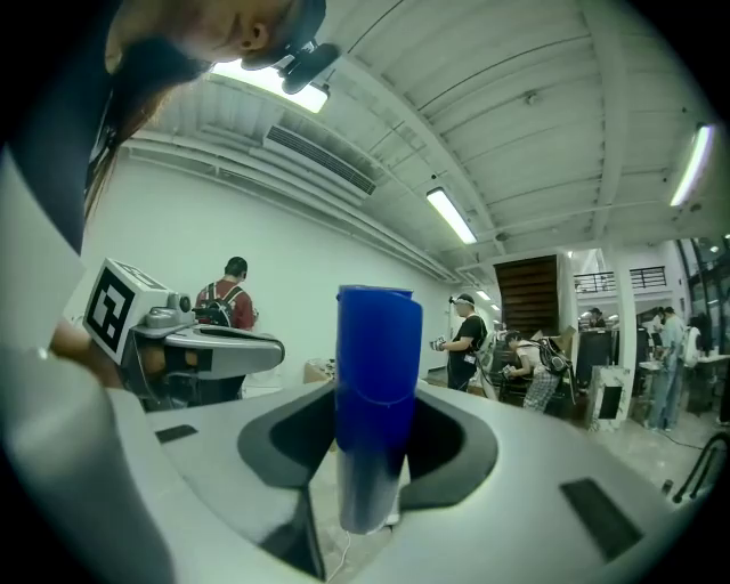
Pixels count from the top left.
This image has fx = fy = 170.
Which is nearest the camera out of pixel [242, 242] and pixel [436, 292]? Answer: pixel [242, 242]
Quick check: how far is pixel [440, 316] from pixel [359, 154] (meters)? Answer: 4.0
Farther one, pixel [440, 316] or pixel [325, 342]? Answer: pixel [440, 316]
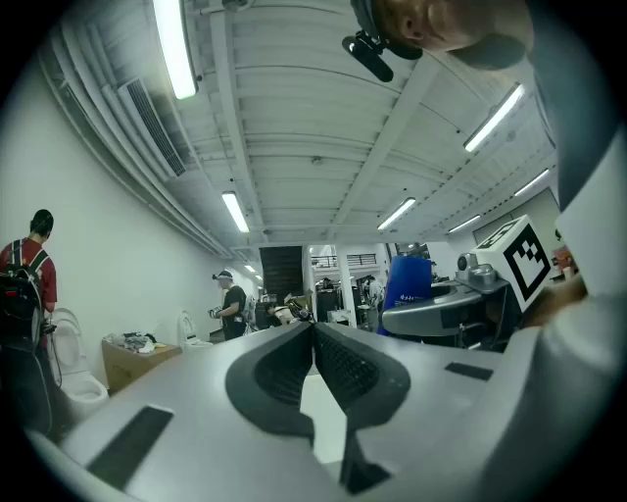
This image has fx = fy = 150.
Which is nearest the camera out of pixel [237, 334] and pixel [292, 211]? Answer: pixel [237, 334]
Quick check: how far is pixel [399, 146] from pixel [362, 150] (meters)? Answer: 0.6
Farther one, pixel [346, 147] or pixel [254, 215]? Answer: pixel [254, 215]
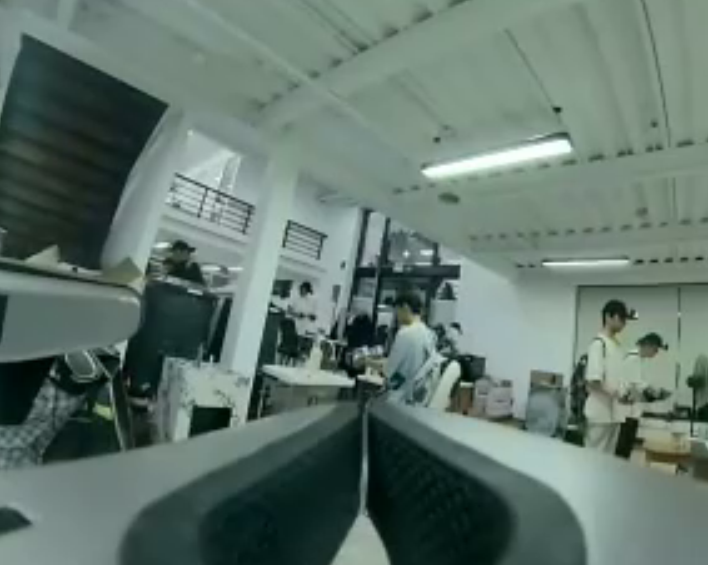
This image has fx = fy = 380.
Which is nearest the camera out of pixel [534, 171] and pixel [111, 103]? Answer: pixel [111, 103]
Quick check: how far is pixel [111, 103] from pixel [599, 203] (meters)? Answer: 5.1
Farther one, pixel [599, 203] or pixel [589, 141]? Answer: pixel [599, 203]
